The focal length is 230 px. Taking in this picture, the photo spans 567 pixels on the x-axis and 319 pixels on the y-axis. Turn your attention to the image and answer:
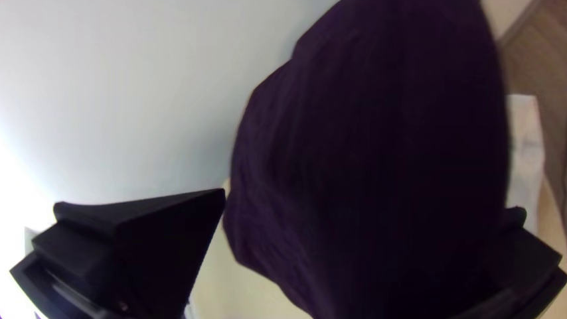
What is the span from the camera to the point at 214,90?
427 mm

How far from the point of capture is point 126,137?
0.458 m

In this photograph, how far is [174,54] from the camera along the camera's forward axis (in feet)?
1.064

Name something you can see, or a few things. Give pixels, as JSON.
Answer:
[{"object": "dark shirt", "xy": [371, 131]}]

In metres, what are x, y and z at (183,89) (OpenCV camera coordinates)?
(-0.196, -0.132, 0.400)

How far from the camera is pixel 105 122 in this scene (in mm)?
393

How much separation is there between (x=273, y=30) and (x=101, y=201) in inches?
35.71

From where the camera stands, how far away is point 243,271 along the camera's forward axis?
0.439 m

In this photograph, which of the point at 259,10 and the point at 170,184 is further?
the point at 170,184

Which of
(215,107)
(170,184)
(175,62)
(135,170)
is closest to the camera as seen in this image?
(175,62)

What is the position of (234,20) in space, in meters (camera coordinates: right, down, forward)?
(-0.081, -0.217, 0.307)

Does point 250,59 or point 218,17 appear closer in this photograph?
point 218,17

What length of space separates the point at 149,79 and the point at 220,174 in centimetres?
43.5

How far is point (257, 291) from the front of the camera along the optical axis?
393 mm

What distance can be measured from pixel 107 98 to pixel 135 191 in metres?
0.471

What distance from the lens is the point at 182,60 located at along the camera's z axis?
34.1cm

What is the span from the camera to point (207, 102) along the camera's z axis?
449mm

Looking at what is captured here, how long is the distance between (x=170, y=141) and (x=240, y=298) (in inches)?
16.32
